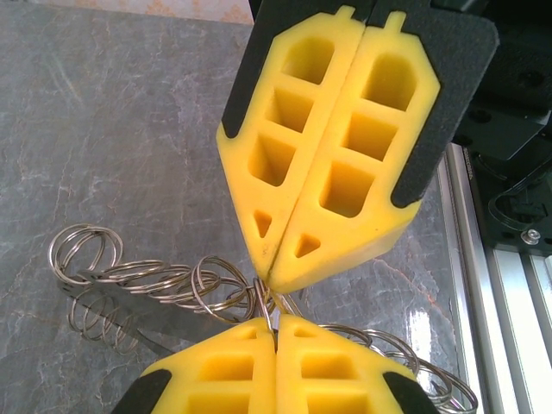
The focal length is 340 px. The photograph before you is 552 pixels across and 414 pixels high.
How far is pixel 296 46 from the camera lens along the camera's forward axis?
3.08 inches

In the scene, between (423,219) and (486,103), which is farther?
(423,219)

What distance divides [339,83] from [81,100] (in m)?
0.432

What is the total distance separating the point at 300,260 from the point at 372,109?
3.6 cm

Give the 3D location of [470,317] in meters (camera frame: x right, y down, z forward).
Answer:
(0.153, 0.085, 0.259)

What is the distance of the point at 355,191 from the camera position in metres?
0.080

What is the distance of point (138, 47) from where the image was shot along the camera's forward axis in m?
0.486

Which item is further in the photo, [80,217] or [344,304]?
[80,217]

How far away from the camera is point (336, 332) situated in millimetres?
253

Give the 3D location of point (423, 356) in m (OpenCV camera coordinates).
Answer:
(0.109, 0.106, 0.240)

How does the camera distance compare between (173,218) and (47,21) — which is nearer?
(173,218)

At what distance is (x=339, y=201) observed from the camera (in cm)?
8.7

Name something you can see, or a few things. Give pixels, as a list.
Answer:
- keyring [164, 279]

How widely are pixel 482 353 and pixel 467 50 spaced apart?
0.826ft

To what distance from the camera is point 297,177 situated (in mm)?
77

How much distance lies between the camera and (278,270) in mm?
79

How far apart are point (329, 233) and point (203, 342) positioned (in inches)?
1.46

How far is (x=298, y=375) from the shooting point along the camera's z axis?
6.3 centimetres
